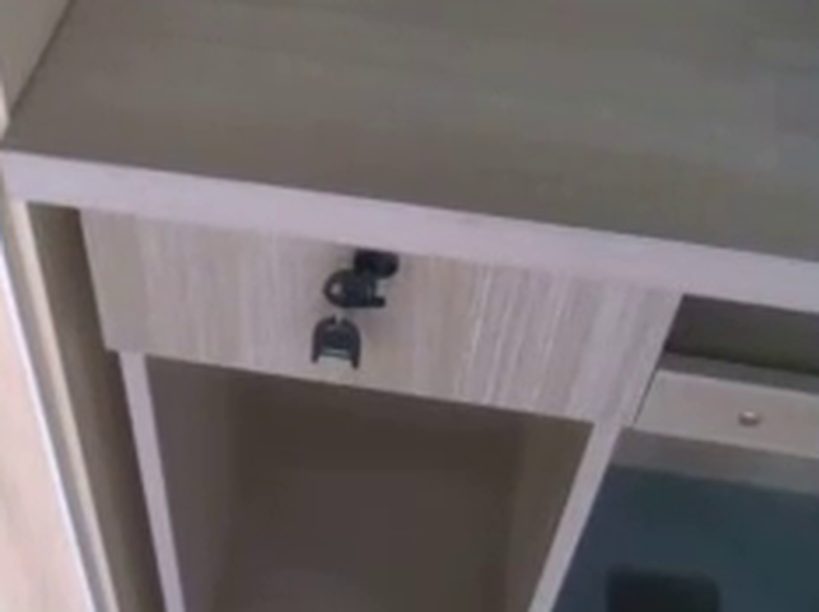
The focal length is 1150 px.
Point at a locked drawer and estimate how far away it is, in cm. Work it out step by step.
Pixel: (449, 330)
Opposite edges: (95, 275), (652, 357)
Size in pixels = sqrt((652 - 95)^2 + (357 - 275)^2) = 563 px
True size: about 29.2 cm
Depth = focal length * true size / size in pixels = 1150 * 29.2 / 563 = 59.6 cm
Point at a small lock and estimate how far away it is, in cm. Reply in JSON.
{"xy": [341, 344], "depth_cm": 58.6}
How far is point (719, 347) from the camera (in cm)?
60.2
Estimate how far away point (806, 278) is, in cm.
51.3
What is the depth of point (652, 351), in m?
0.59
